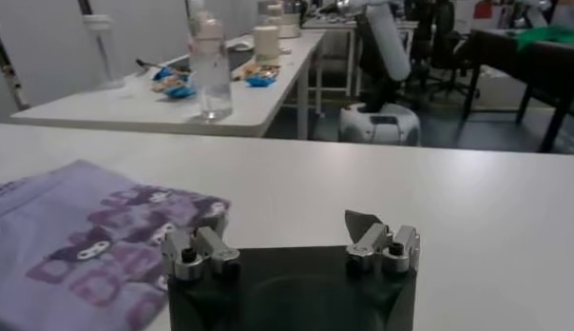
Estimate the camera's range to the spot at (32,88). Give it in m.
1.509 m
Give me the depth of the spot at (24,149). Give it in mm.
558 mm
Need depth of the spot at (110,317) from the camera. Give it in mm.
253 mm
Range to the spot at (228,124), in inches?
25.4 in
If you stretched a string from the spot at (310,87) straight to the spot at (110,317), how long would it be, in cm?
368.5 cm
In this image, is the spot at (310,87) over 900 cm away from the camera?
nope
